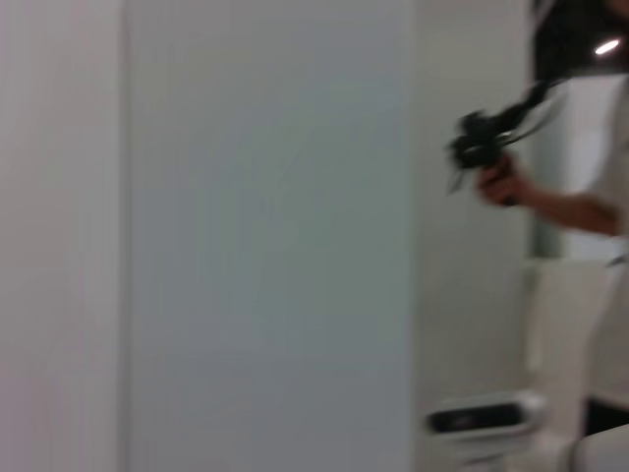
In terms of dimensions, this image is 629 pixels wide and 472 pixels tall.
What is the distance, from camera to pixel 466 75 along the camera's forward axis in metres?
1.745

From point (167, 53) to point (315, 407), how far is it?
0.509 m

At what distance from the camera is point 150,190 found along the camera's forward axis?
2.640 feet

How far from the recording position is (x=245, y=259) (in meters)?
0.789

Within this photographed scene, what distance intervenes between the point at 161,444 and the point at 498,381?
121.9 cm

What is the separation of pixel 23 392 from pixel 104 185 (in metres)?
0.271

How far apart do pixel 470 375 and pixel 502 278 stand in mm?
297

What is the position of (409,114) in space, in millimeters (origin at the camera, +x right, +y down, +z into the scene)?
(130, -160, 771)

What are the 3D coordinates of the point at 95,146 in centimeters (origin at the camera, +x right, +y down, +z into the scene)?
(-25.8, -11.3, 73.4)

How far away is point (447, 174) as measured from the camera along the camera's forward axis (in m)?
1.757

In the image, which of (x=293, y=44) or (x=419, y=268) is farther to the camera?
(x=419, y=268)

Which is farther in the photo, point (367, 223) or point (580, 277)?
point (580, 277)

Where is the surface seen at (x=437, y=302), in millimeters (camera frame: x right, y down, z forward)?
(384, 188, 1773)

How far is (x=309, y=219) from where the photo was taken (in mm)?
782

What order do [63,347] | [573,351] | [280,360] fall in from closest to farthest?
[63,347], [280,360], [573,351]

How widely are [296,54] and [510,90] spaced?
44.39 inches

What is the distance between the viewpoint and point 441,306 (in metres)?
1.773

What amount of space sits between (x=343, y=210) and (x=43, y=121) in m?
0.364

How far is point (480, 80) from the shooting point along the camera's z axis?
5.710ft

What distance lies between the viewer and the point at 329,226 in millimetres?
778

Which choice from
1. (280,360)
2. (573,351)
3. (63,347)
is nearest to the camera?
(63,347)

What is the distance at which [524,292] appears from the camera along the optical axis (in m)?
1.749
